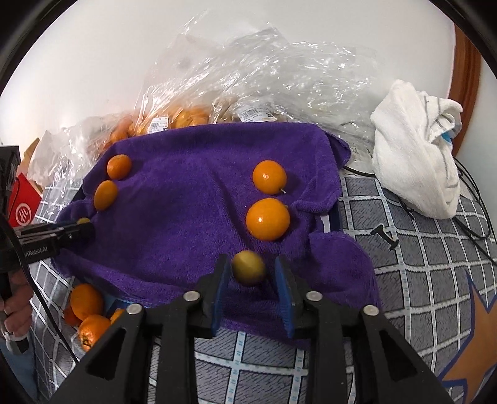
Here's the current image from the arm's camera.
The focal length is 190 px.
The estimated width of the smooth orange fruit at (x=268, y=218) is 1.3 inches.
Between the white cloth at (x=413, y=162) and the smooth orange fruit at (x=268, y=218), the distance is 6.1 inches.
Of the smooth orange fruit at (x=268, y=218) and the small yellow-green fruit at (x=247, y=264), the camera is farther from the smooth orange fruit.
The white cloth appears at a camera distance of 5.3 inches.
